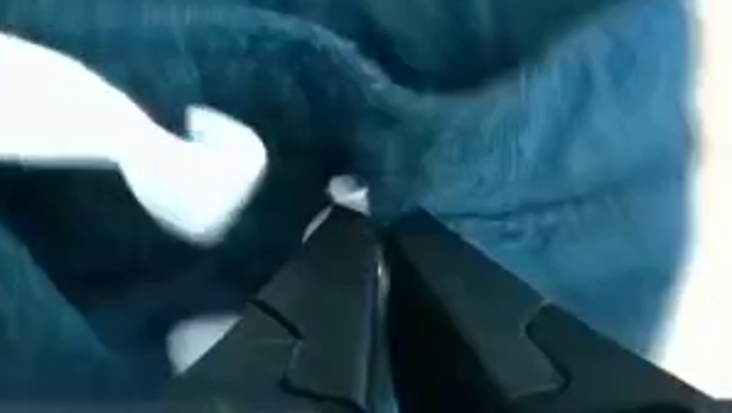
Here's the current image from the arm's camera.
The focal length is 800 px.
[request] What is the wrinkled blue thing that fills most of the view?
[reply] blue fabric
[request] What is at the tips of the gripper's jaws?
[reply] a small white thing
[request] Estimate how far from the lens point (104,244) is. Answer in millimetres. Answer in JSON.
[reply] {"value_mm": 118}
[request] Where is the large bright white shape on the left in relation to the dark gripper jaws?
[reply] The white shape is to the left of the gripper jaws and higher up in the view.
